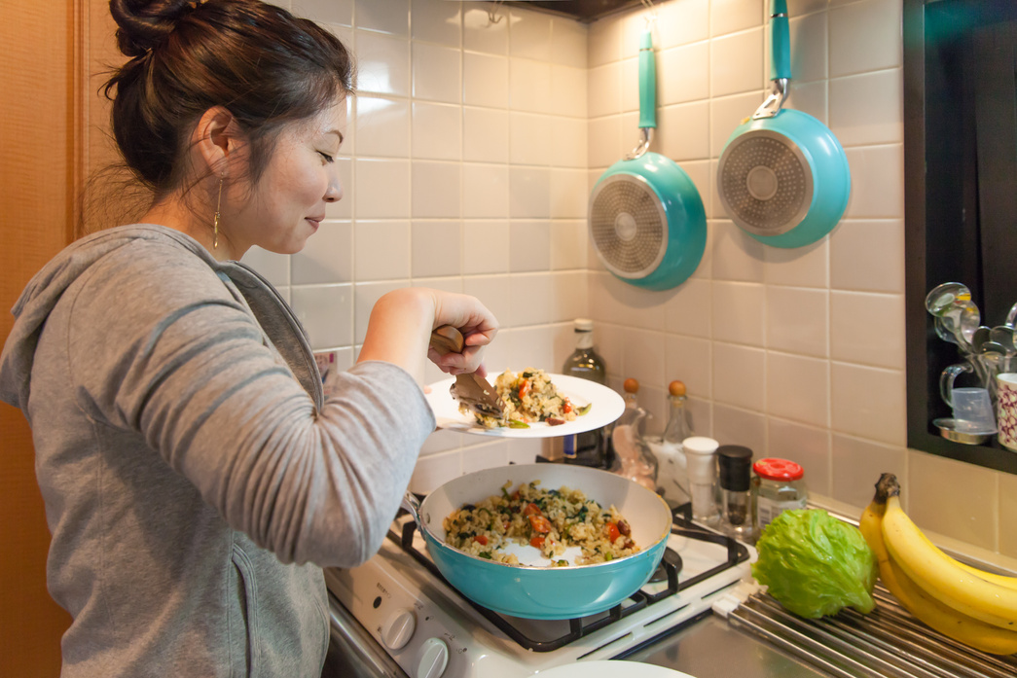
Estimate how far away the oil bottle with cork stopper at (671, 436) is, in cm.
134.0
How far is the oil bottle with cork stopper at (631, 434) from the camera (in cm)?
143.6
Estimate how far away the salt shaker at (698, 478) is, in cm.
123.8
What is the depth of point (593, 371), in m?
1.530
